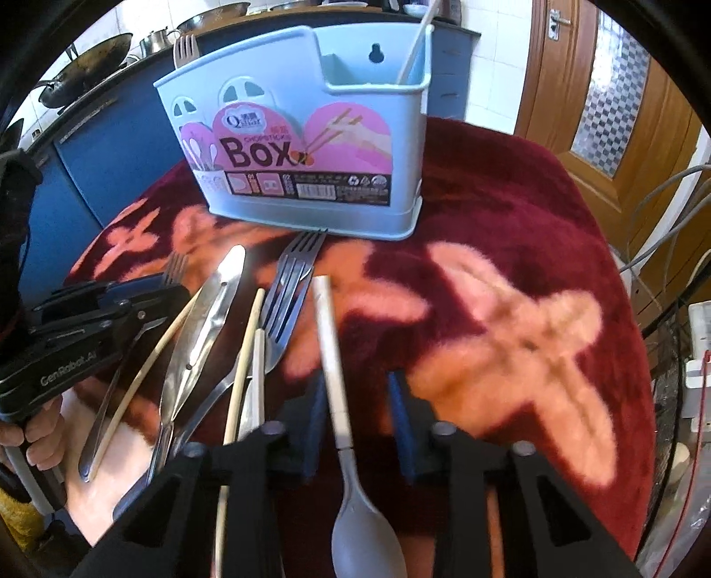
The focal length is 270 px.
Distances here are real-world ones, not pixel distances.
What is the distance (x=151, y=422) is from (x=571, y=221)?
0.363 m

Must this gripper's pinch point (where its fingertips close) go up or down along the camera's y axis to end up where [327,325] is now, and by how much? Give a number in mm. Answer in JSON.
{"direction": "up", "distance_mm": 29}

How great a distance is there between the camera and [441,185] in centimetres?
21.9

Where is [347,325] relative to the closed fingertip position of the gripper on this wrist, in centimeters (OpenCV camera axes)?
(-0.6, -2.8, 0.8)

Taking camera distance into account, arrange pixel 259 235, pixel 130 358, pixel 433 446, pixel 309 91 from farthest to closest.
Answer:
pixel 259 235
pixel 130 358
pixel 309 91
pixel 433 446

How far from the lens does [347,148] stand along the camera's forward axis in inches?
5.17

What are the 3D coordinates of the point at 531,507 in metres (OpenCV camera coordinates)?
(0.042, 0.047, 0.042)

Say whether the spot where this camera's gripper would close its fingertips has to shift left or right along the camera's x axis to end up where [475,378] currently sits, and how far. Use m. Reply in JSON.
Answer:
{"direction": "right", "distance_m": 0.055}

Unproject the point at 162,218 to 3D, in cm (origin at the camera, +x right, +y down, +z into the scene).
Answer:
(-20.0, -9.3, 21.8)

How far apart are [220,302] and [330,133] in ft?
0.374

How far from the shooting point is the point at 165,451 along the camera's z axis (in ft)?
0.331

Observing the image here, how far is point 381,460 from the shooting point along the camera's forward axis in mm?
101

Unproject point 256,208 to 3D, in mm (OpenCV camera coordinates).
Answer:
(-77, -77, 191)

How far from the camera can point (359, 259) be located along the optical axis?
16.3 cm

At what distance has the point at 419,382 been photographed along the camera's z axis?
4.70 inches

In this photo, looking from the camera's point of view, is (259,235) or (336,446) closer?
(336,446)

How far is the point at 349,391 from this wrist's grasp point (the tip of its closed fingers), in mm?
11

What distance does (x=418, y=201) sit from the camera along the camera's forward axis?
0.633 feet

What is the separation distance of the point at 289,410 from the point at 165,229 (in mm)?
226

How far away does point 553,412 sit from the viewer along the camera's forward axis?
10.3 centimetres

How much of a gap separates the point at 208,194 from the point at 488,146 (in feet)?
1.067

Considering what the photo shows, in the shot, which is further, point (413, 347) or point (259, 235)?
point (259, 235)

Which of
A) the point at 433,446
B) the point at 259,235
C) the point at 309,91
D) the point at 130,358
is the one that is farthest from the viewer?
the point at 259,235

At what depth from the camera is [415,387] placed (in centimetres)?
11.8

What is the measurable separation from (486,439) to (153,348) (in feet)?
0.623

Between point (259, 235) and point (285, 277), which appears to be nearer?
point (285, 277)

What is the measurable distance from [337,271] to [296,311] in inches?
1.36
